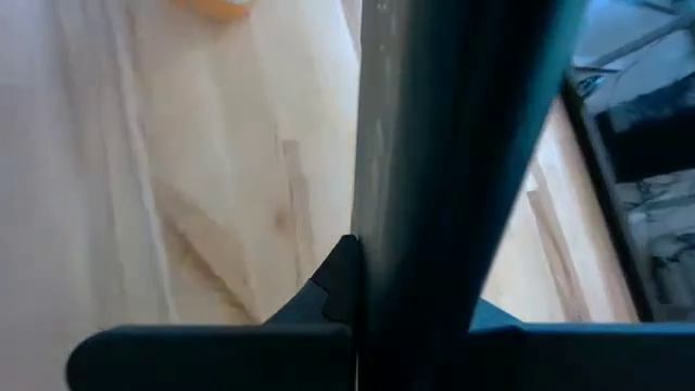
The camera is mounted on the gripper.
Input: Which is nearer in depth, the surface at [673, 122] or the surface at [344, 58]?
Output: the surface at [344, 58]
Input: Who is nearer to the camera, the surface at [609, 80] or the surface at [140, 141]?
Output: the surface at [140, 141]
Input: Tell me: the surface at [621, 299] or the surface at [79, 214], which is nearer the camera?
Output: the surface at [79, 214]
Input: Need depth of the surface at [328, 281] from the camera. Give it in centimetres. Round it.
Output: roughly 7 centimeters
